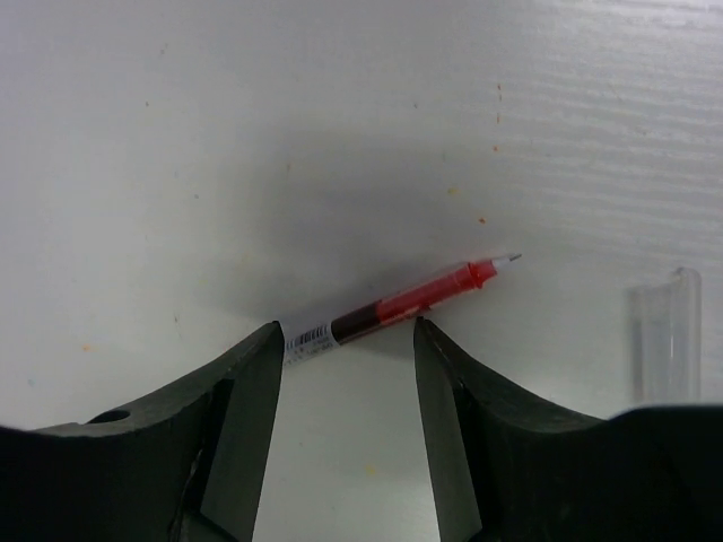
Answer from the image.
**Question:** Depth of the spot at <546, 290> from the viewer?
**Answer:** Roughly 13.8 cm from the viewpoint.

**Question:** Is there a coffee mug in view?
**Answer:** No, there is no coffee mug in view.

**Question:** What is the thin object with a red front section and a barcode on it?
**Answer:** A pen

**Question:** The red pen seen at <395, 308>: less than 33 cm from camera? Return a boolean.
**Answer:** True

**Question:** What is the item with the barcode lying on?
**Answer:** A pale, whitish surface

